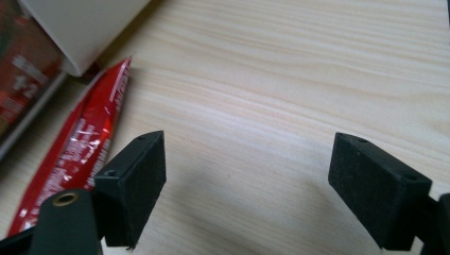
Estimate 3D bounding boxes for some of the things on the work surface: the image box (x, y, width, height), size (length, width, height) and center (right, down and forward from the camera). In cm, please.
1. red snack packet: [8, 57, 123, 179], [9.4, 2.6, 1.6], [-6.9, 0.5, 11.7] cm

